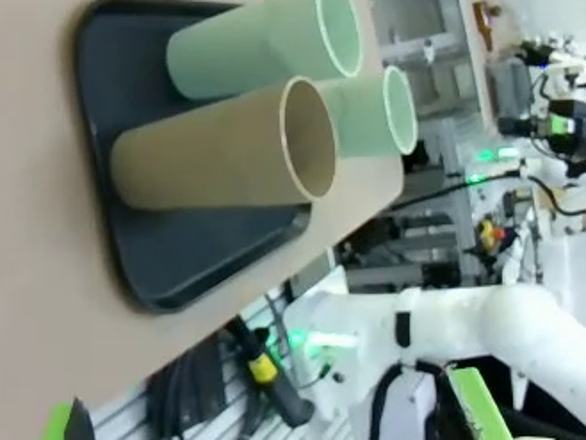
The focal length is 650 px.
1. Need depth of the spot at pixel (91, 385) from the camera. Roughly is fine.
45 centimetres
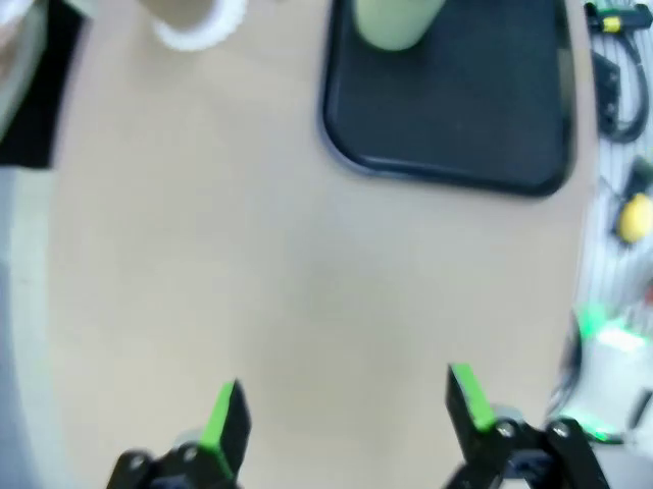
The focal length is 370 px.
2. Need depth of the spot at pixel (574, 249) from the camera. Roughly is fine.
33 centimetres
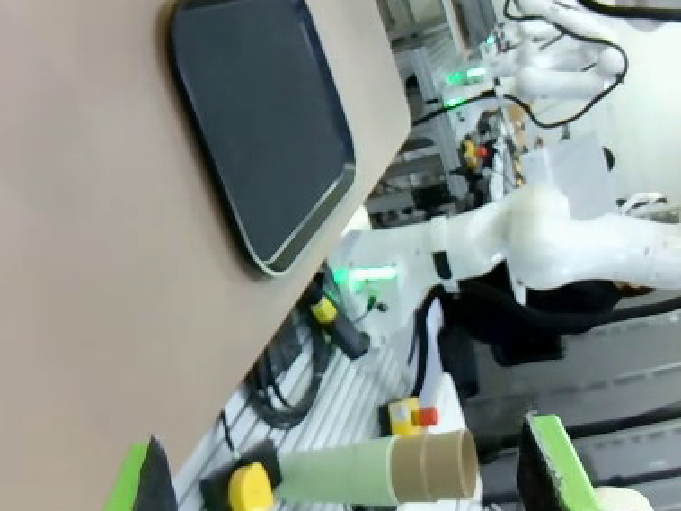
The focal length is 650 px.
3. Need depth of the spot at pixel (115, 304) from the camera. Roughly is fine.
40 centimetres
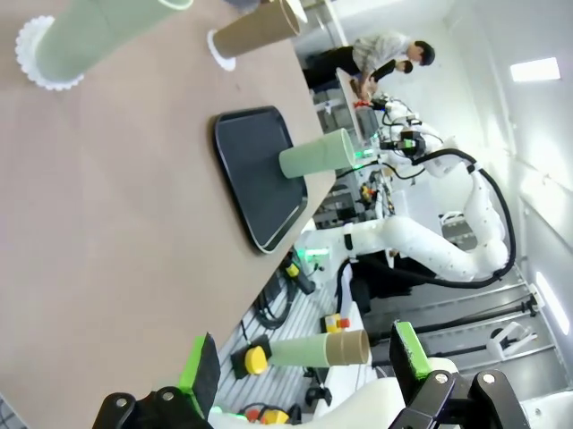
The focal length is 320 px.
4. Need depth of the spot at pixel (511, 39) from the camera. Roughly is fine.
253 centimetres
